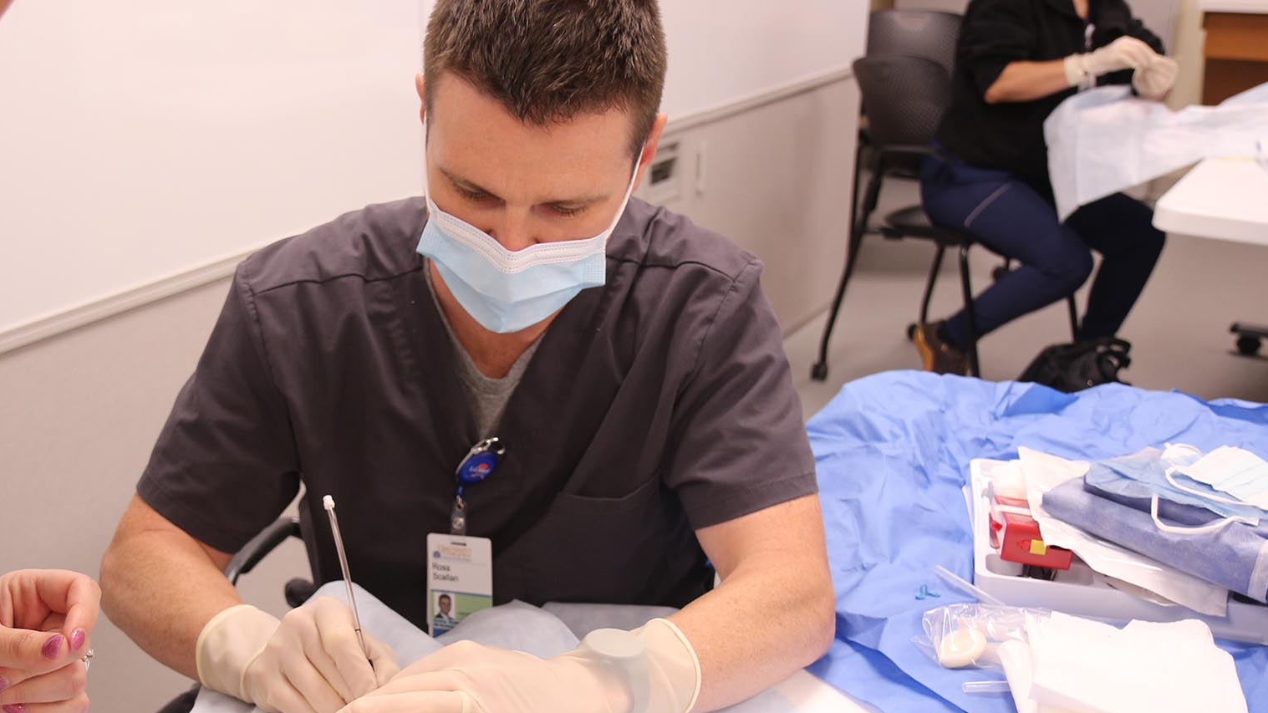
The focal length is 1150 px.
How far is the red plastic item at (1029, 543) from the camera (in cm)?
117.3
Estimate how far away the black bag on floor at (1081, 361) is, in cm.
255.7
